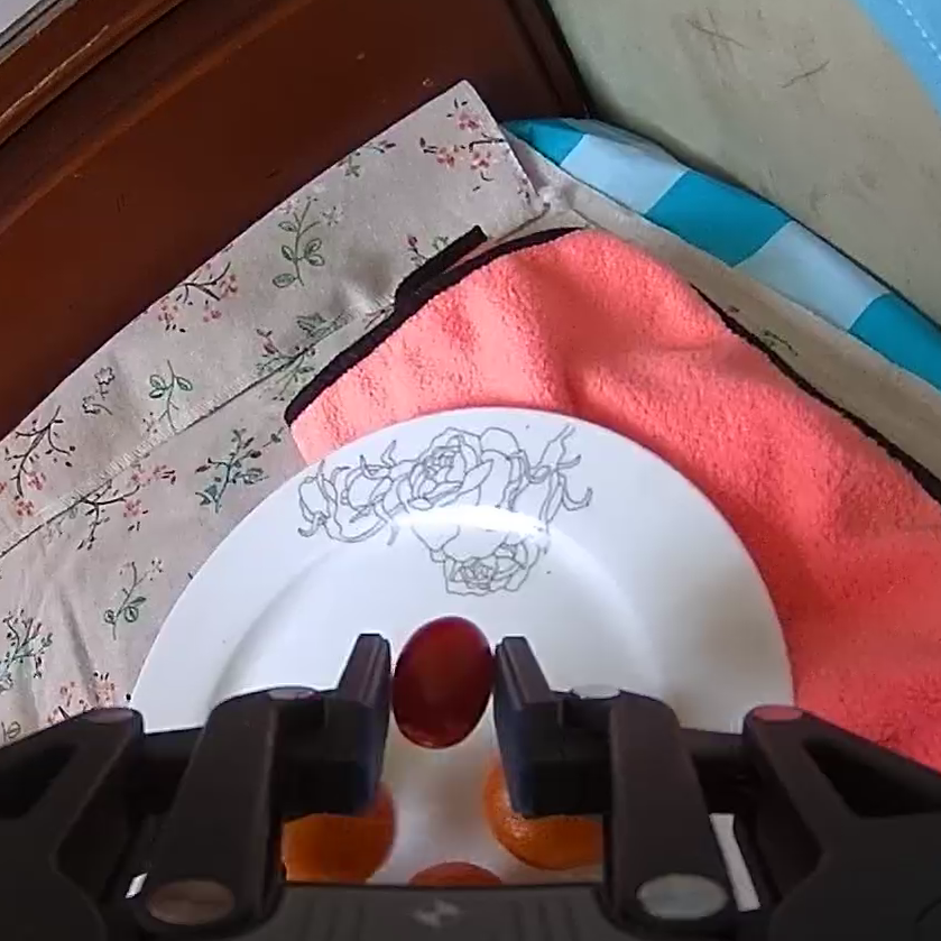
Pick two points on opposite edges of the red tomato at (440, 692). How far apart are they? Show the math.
Physical size ≈ 2.2 cm
Endpoints: (431, 747), (454, 617)
Size in the image = √((454 − 431)² + (747 − 617)²) = 132 px
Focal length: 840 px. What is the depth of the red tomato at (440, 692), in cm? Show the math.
Depth = focal length × physical size / size in the image = 840 × 2.2 / 132 = 14.0 cm
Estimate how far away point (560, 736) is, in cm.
10.0
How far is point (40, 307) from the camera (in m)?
0.380
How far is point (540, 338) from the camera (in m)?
0.253
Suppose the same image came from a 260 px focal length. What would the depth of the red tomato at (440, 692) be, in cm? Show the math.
Depth = focal length × physical size / size in the image = 260 × 2.2 / 132 = 4.3 cm
